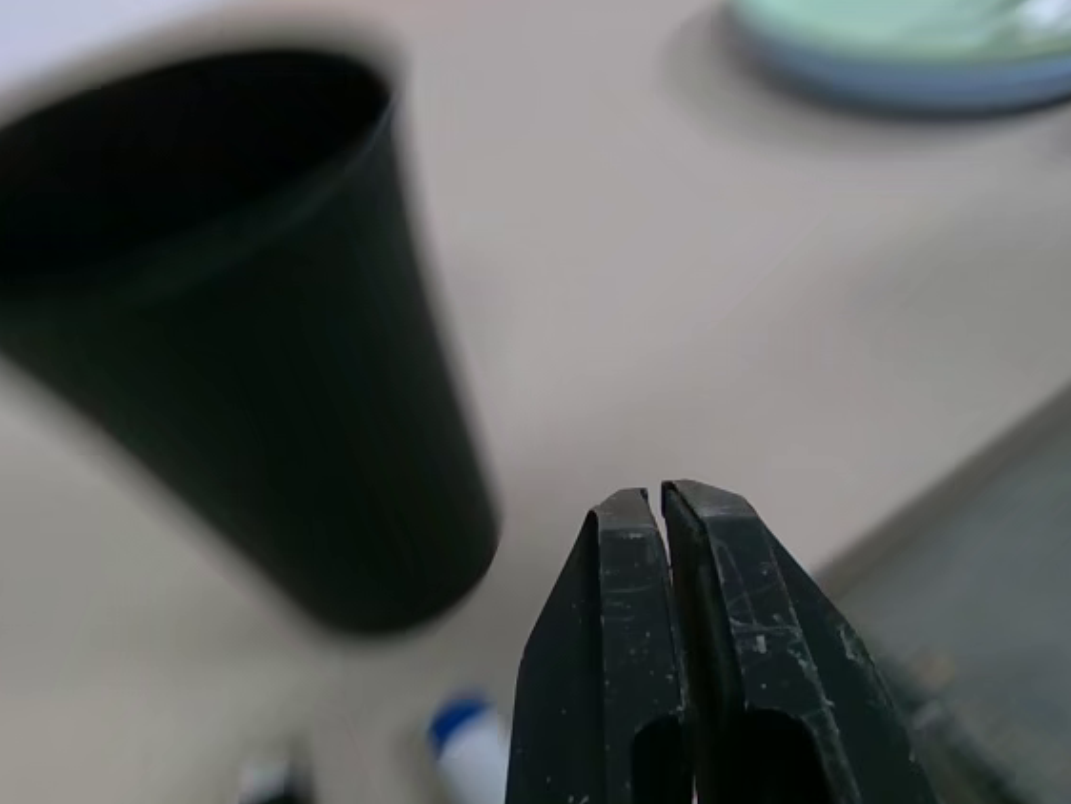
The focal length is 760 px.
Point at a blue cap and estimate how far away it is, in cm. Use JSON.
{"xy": [460, 711], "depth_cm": 16.5}
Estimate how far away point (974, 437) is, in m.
0.200
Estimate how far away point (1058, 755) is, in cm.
14.7
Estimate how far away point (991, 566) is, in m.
0.169
